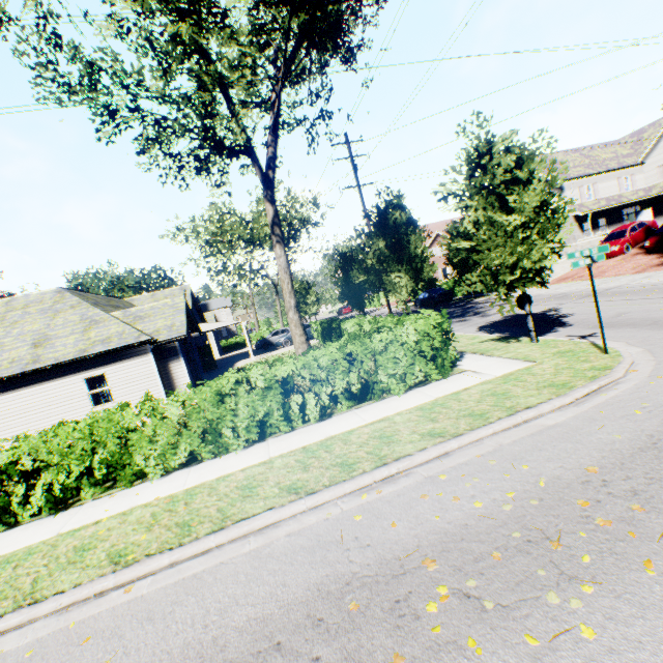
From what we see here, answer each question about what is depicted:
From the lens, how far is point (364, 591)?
132 inches

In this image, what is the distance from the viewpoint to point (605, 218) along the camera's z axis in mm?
33344

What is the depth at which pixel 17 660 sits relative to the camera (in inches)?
144

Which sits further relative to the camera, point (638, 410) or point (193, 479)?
point (193, 479)

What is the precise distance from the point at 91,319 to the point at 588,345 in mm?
20690

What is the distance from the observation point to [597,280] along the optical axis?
2023 cm

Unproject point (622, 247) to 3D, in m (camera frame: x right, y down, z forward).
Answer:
(20.38, -5.92, 23.25)

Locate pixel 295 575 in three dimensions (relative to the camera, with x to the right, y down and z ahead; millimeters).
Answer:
(-410, 2797, 3801)

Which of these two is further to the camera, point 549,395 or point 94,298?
point 94,298

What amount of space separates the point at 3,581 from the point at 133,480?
2.46 metres

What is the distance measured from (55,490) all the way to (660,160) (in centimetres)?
5045

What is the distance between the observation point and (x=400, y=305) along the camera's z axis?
16.9 m

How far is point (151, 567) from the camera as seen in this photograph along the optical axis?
4.52 m

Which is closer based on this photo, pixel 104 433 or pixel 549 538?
pixel 549 538

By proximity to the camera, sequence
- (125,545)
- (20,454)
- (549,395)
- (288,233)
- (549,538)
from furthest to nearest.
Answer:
(288,233) → (20,454) → (549,395) → (125,545) → (549,538)

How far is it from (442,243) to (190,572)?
27.9m

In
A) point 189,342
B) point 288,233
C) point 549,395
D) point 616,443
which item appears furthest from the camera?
point 288,233

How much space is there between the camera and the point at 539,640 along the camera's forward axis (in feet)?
8.30

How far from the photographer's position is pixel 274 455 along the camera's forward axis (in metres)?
7.03

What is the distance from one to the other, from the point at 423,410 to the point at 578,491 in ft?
11.4

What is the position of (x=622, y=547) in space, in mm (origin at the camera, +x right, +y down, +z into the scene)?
(2708, 2013, 3090)

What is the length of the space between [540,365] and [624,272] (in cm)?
1753

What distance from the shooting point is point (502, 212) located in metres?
9.55
